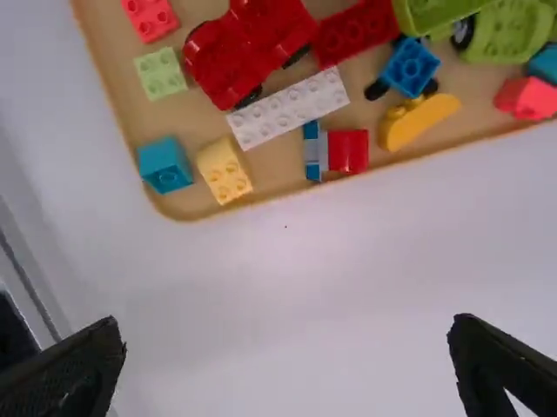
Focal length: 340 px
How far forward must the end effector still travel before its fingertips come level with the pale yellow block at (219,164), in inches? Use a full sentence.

To be level with the pale yellow block at (219,164), the gripper must still advance 8.0in.

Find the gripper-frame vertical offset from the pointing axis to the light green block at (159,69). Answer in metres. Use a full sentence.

The up/down offset of the light green block at (159,69) from the tool axis, in the end effector's frame, is 0.056m up.

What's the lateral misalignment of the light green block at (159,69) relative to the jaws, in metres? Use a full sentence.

Centering the tool tip on the light green block at (159,69) calls for a sideways translation of 0.099m to the left.

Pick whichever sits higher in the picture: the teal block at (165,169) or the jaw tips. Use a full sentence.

The teal block at (165,169) is higher in the picture.

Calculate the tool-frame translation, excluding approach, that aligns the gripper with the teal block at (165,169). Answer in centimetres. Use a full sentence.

In the tool frame, pointing the fingers straight at the teal block at (165,169) calls for a shift of 10.1cm to the left and 2.0cm down.

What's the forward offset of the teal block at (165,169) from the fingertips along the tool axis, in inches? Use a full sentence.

In the gripper's forward direction, the gap from the tips to the teal block at (165,169) measures 7.8in.

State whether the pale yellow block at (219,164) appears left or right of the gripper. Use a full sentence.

With the gripper as reference, the pale yellow block at (219,164) sits to the left.

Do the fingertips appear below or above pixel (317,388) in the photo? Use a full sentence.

In the photo, the fingertips are above pixel (317,388).

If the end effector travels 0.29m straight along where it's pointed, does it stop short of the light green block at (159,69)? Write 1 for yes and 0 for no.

0

